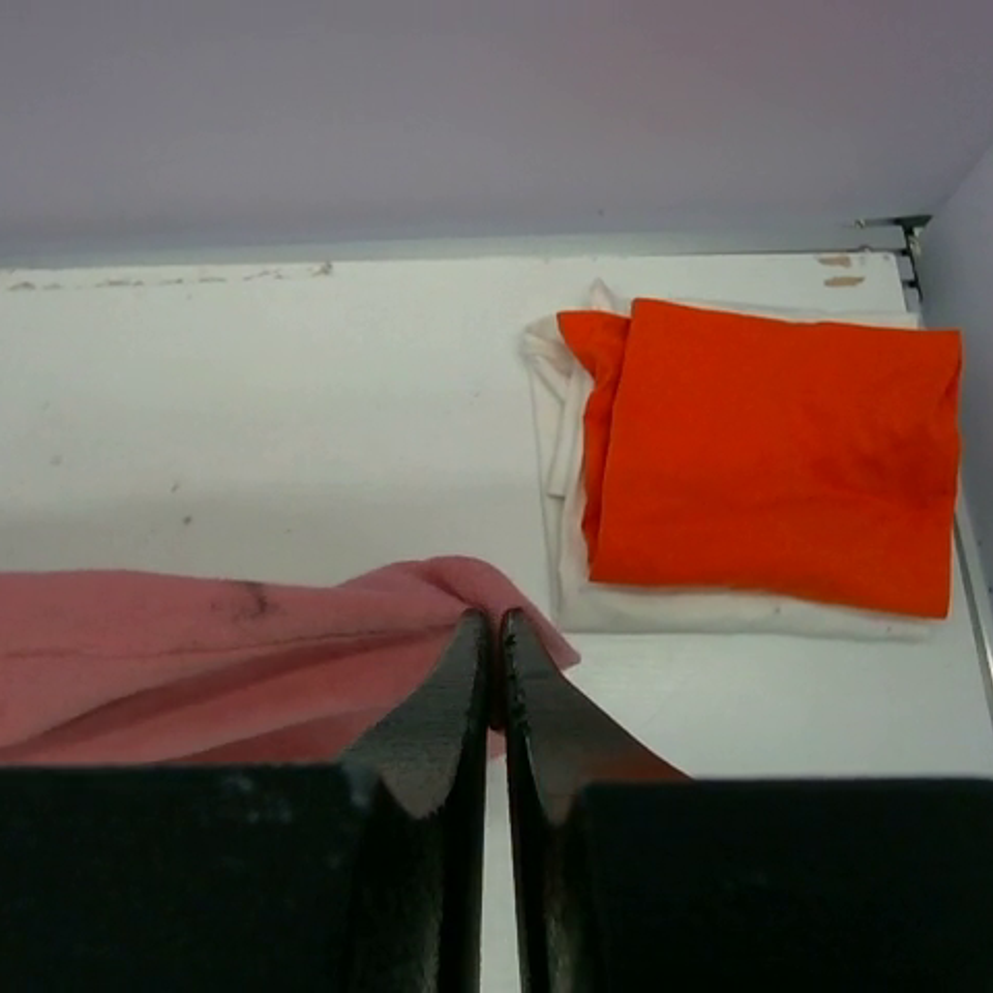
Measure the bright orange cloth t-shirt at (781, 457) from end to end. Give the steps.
Actual size ≈ 23.6 cm
Edge pixels: (584, 437), (956, 476)
Size in the image = sqrt((956 - 584)^2 + (476 - 437)^2) = 374 px
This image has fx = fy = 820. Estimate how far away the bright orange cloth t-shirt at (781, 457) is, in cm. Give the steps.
Distance from the camera = focal length * actual size / size in the image = 820 * 23.6 / 374 = 51.7 cm
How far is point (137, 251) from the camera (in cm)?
62.9
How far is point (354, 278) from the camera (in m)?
0.623
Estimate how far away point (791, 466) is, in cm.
52.4
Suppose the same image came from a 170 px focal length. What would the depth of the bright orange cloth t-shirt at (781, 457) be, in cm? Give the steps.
Distance from the camera = focal length * actual size / size in the image = 170 * 23.6 / 374 = 10.7 cm
